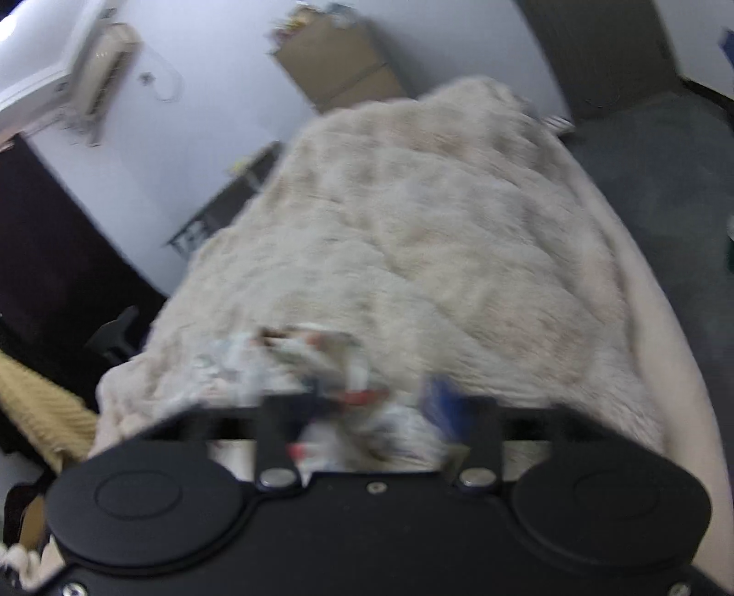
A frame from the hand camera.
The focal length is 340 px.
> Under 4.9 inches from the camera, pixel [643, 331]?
No.
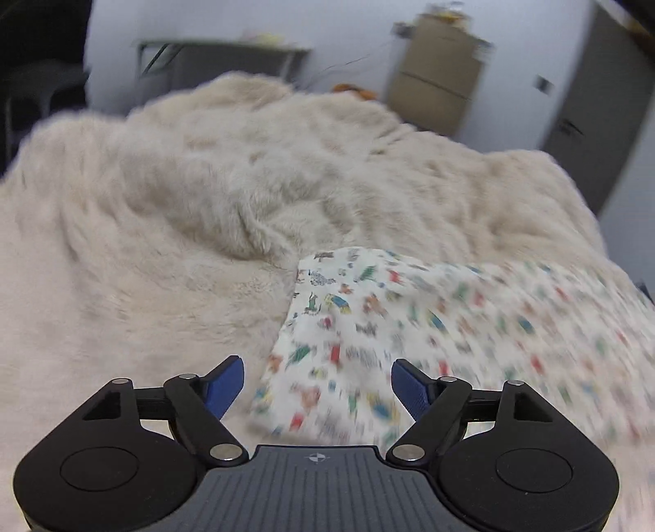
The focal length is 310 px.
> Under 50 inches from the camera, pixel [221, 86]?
Yes.
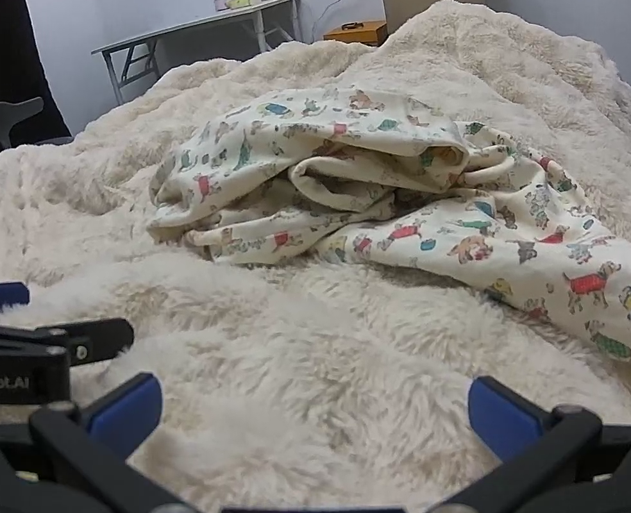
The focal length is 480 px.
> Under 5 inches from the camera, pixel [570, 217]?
No.
